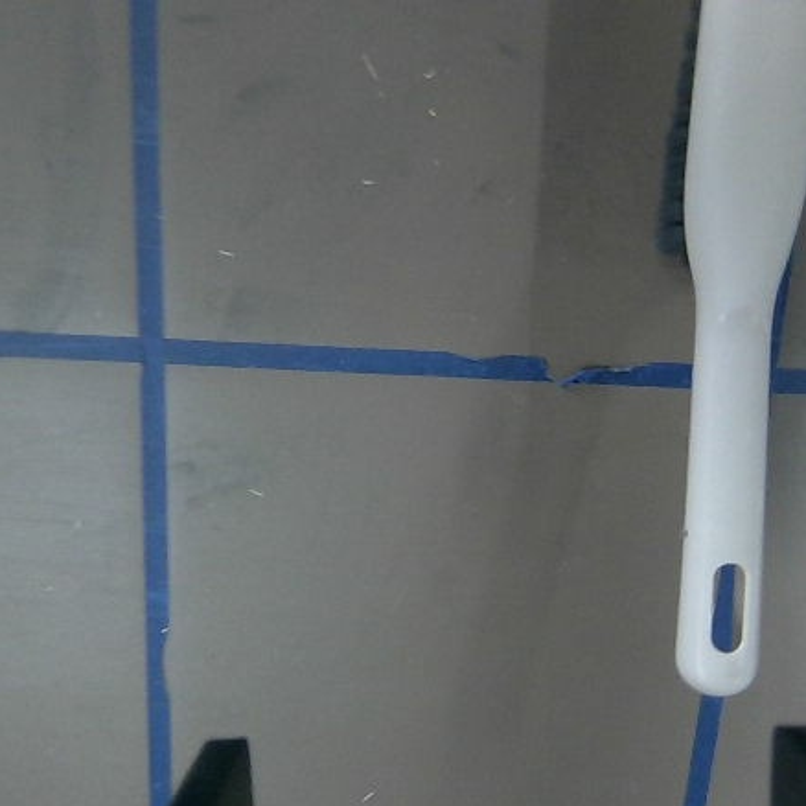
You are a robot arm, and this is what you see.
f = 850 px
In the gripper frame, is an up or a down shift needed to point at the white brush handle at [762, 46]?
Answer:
up
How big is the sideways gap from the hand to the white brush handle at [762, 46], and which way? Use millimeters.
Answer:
84 mm to the right
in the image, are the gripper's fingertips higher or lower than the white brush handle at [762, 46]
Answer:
lower
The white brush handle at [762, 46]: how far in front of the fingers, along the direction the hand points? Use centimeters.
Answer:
11.7 cm
